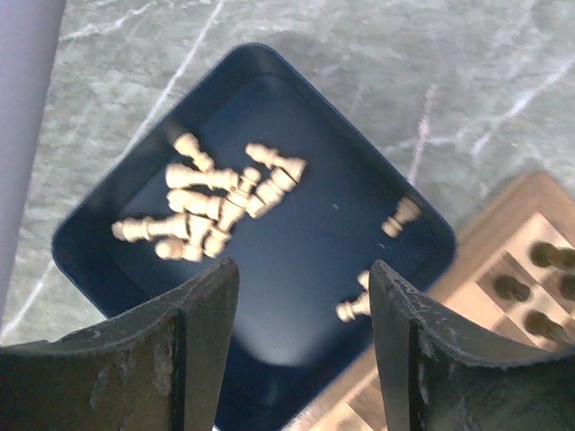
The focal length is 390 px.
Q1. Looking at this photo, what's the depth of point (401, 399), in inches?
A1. From the viewpoint of this photo, point (401, 399) is 2.8 inches away.

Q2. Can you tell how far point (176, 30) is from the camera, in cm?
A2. From the lens, point (176, 30) is about 29.4 centimeters away.

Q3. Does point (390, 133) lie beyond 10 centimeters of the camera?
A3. yes

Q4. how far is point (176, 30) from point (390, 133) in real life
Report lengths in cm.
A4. A straight line from point (390, 133) to point (176, 30) would be 17.5 centimeters long.

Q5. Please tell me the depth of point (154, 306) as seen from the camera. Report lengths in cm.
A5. The depth of point (154, 306) is 9.8 centimeters.

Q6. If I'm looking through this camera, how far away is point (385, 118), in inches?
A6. The estimated depth of point (385, 118) from the camera is 10.9 inches.

